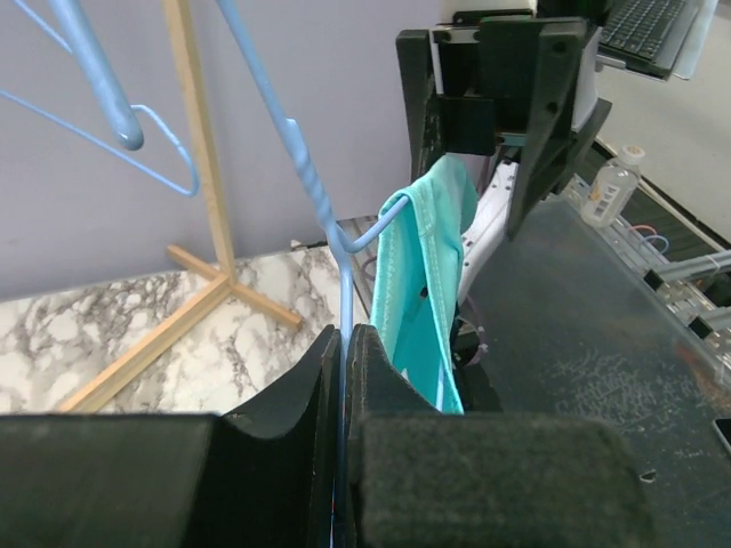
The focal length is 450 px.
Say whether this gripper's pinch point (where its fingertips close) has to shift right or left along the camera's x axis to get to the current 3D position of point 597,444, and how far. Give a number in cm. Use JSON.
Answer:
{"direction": "right", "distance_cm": 2.4}

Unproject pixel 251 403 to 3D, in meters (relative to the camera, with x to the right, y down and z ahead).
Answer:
(-0.022, 0.023, 0.084)

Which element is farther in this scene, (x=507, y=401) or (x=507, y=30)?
(x=507, y=401)

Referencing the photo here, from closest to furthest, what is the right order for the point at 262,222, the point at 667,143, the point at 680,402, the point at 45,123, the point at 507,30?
the point at 507,30
the point at 45,123
the point at 680,402
the point at 262,222
the point at 667,143

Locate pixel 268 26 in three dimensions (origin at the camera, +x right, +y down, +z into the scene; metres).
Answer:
(-0.127, -0.319, 0.560)

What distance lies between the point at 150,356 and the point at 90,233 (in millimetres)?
232

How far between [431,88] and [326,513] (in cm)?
27.7

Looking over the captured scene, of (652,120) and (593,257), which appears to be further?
(652,120)

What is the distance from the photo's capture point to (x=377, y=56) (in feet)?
2.082

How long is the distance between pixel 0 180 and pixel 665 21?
951 mm

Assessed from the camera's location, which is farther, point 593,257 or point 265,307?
point 593,257

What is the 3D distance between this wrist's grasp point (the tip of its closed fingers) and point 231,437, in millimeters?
113

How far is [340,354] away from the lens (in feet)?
0.390

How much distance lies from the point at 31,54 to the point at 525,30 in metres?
0.543

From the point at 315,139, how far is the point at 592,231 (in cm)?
57.4

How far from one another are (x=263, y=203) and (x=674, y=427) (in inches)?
27.48

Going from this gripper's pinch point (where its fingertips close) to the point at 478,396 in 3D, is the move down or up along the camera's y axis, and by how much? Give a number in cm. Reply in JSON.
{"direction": "down", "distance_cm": 14.3}

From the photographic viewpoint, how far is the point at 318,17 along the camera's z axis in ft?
1.875

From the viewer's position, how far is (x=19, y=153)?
57.1 cm

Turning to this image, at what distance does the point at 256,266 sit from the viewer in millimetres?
755

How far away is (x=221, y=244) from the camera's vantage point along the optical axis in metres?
0.631

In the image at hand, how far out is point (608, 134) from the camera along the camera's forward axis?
2.598 meters

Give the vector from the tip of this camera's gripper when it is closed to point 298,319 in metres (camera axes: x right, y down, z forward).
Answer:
(-0.098, 0.039, 0.514)

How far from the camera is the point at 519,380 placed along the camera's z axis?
0.644 meters

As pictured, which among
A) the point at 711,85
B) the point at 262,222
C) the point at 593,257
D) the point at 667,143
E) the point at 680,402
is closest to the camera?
the point at 680,402

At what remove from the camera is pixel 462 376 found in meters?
0.634

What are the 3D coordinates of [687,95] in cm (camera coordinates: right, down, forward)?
(153.2, -89.2, 213.7)
